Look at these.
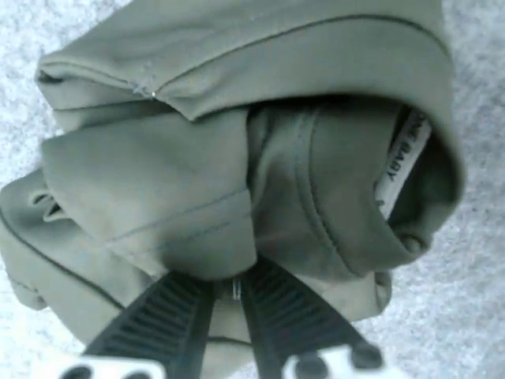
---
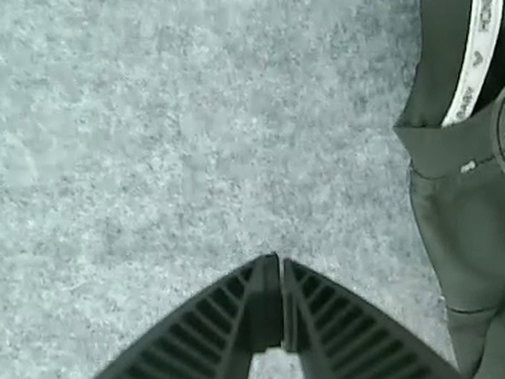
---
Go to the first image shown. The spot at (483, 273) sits 6 in from the camera.
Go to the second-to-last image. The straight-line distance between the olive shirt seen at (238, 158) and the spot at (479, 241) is 5 in.
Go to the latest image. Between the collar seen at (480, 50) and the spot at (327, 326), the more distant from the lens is the collar seen at (480, 50).
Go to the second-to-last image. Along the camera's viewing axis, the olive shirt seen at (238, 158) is 5 in out.
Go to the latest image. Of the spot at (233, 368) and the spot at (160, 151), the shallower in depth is the spot at (233, 368).
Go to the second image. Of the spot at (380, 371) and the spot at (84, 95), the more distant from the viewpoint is the spot at (84, 95).
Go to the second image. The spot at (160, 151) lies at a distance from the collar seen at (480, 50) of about 5 in.
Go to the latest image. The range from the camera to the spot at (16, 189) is 10 in.
